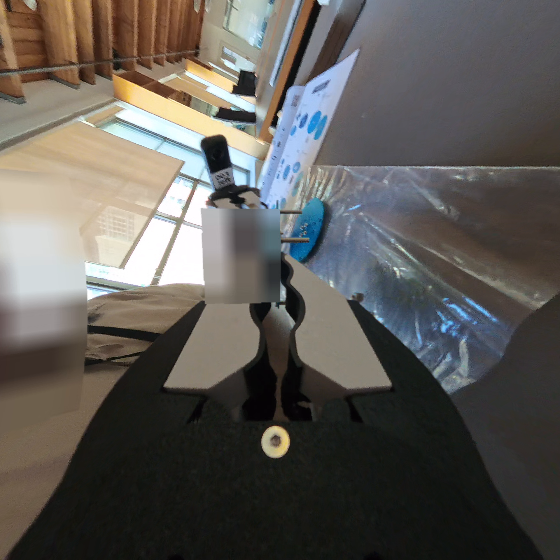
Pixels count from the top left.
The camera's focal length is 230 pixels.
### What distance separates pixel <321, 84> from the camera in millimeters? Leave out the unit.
376

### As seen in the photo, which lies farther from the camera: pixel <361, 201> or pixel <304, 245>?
pixel <304, 245>

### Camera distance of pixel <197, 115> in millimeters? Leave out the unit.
4160

